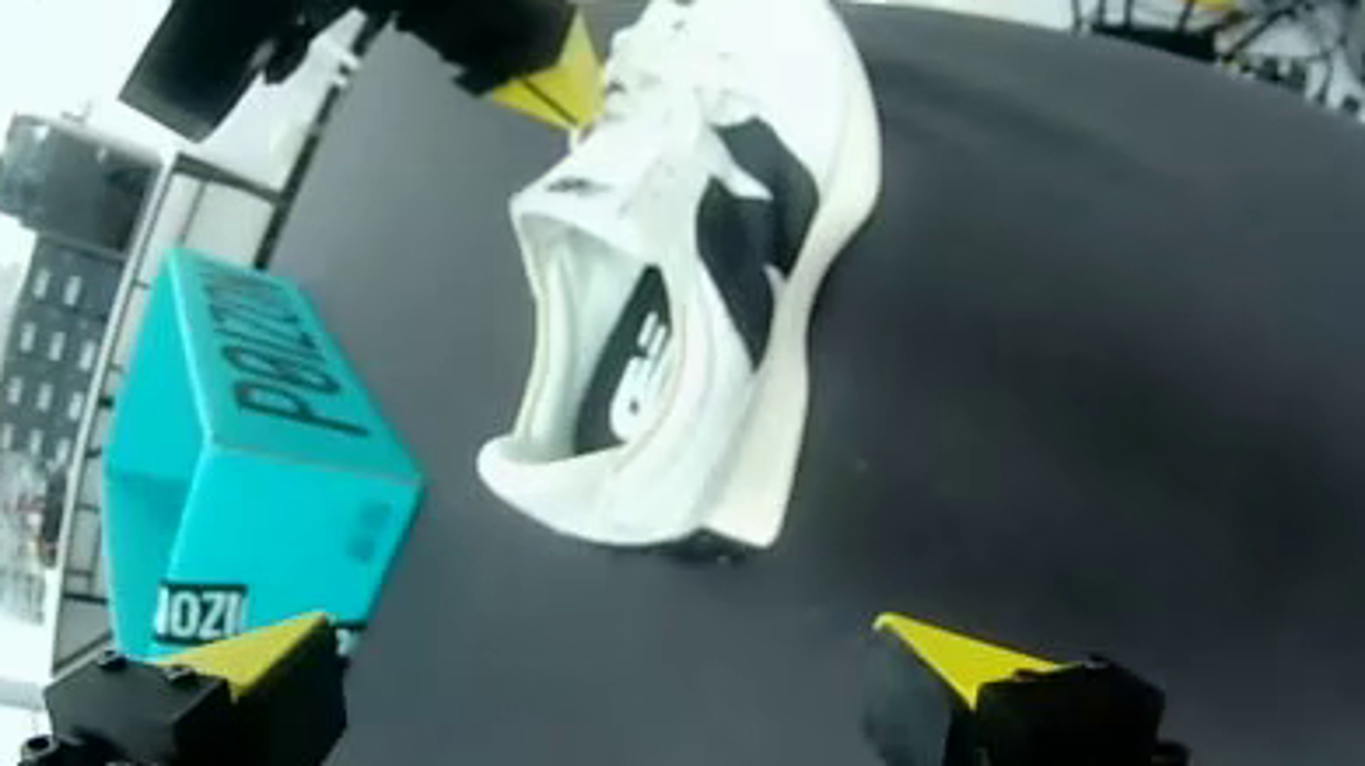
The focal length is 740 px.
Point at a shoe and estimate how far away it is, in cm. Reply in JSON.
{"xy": [694, 218], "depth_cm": 26.9}
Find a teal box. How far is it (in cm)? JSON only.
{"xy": [260, 487], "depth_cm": 40.7}
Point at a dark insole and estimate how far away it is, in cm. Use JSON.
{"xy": [624, 386], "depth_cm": 31.7}
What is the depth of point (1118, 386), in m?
0.220
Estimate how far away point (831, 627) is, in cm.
27.5
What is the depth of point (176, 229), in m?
2.645
